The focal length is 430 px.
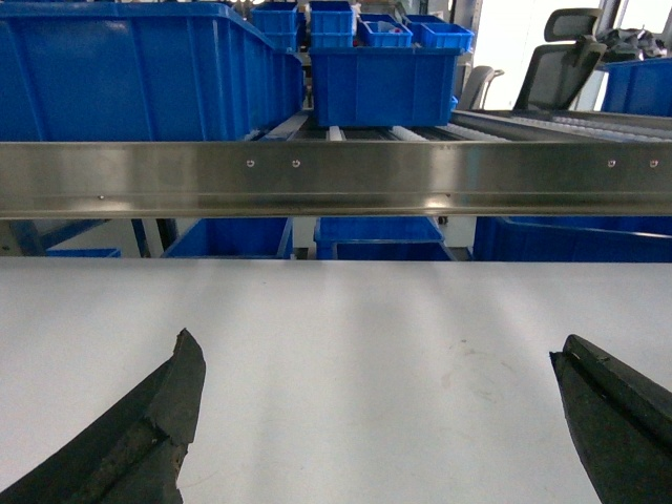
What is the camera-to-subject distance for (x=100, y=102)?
51.3cm

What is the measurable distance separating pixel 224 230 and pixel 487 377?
1247 mm

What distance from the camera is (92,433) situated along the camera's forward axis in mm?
76

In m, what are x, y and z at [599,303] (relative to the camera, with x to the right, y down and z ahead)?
(0.336, 0.055, 0.553)

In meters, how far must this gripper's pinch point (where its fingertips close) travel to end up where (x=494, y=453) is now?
0.318

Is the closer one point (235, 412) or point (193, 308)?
point (235, 412)

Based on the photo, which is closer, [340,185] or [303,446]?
[303,446]

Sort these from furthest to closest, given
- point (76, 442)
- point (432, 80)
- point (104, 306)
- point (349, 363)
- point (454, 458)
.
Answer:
1. point (432, 80)
2. point (104, 306)
3. point (349, 363)
4. point (454, 458)
5. point (76, 442)

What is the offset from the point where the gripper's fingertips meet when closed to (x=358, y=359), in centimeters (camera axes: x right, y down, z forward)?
(0.8, 8.2, 35.6)

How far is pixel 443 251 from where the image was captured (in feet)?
3.991

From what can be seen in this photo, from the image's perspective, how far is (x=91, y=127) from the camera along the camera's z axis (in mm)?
527

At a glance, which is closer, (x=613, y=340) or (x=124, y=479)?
(x=124, y=479)

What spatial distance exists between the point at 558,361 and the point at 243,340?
1.368 feet

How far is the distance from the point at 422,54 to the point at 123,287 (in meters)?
0.762

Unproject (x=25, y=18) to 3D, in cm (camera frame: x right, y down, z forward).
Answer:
(-34.8, -26.9, 47.1)

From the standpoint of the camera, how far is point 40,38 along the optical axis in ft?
1.576

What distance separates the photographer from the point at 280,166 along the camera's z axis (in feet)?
1.745

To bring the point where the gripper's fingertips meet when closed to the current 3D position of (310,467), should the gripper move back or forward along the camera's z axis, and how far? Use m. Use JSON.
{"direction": "forward", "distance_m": 0.245}

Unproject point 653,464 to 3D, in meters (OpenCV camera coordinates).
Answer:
(0.051, 0.033, 0.069)

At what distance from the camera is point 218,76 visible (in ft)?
1.637

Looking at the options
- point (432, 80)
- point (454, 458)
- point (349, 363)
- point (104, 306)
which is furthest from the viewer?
point (432, 80)

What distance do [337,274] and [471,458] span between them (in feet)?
1.025

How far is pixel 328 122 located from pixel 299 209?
19.22 inches

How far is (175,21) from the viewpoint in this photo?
0.475 m

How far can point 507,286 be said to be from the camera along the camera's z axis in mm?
583

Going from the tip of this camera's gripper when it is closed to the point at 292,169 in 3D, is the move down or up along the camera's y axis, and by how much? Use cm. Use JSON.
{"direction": "up", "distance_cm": 13.9}

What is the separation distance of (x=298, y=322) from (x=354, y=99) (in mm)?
629
